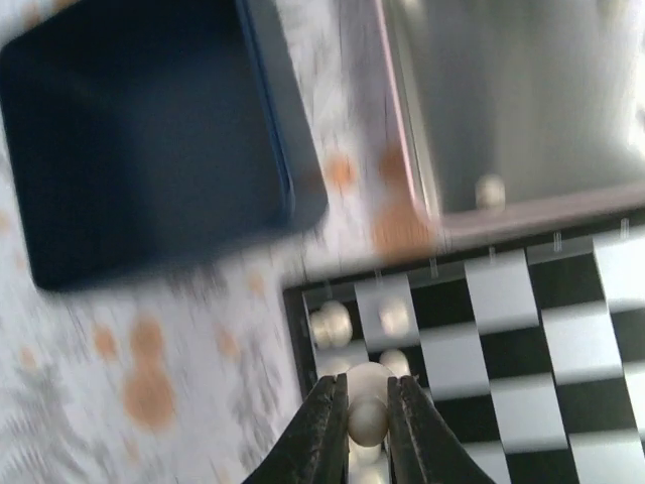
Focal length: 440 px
Looking at this photo, what's the depth of the silver tin at (554, 92)? Tell me briefly.
That's 22.8 centimetres.
i need the depth for the spot at pixel (621, 194)
Tell me briefly.
That's 21.3 centimetres.
Checking: how far is the silver tin at (554, 92) from the spot at pixel (490, 458)? Tell me briefly.
~20.0 centimetres
The spot at pixel (349, 158) — depth? Tell me briefly.
It's 27.4 centimetres away.
Where along the depth axis is the spot at pixel (151, 176), counting from the camera? Tell me briefly.
Estimated at 32.8 centimetres.
